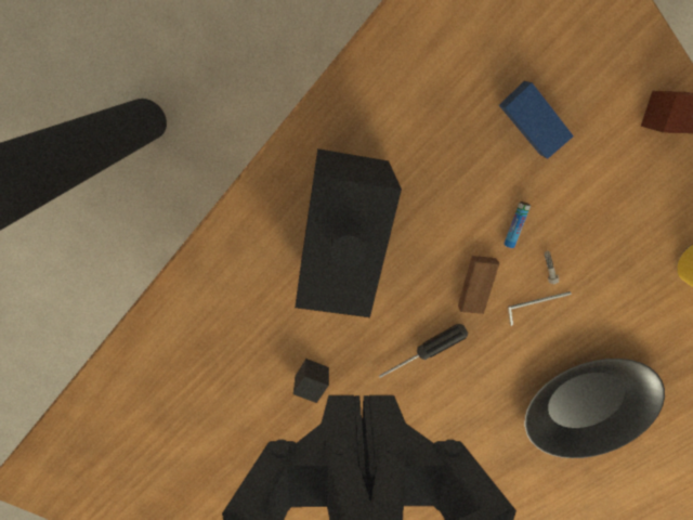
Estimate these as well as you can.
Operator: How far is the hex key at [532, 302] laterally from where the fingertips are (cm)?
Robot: Around 19.8 cm right.
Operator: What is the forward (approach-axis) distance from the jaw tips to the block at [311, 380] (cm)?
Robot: The block at [311, 380]: 25.3 cm.
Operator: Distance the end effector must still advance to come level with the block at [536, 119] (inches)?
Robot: 10.4 in forward.
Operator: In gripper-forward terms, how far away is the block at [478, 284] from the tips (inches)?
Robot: 10.6 in ahead.
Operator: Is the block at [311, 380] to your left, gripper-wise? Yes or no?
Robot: Yes.
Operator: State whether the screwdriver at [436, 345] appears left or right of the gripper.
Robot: Right, judging by the image.
